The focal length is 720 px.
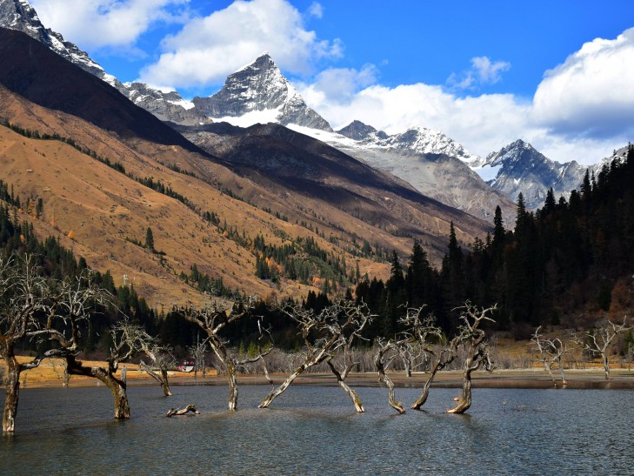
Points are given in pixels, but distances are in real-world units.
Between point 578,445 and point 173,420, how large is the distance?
128ft

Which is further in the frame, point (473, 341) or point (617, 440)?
point (473, 341)

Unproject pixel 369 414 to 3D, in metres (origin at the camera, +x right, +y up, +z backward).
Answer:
(5.31, -17.98, -73.08)

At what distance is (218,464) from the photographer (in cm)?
4607

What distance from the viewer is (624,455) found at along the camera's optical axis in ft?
151

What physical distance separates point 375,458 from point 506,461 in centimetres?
832

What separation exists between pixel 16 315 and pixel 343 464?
100.0ft

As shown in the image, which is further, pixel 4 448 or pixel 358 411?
pixel 358 411

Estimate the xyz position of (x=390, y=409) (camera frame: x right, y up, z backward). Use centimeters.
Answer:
(787, -1848, -7741)

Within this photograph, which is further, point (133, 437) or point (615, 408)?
point (615, 408)

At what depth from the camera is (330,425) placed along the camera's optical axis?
64.8 m

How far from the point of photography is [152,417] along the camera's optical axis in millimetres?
75550

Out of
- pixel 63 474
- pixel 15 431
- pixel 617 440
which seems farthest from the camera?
pixel 15 431

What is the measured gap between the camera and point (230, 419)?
70525 mm

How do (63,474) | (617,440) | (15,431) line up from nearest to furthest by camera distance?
(63,474), (617,440), (15,431)

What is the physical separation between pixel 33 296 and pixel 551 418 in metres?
46.6

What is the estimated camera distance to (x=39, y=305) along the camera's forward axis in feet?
189

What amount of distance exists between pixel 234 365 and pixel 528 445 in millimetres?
34721

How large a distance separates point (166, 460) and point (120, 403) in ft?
91.5

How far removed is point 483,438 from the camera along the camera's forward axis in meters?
54.8

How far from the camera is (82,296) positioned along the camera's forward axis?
6116 centimetres

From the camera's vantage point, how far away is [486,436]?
2191 inches

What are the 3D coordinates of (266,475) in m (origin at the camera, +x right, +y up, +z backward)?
(-2.97, -13.96, -42.17)
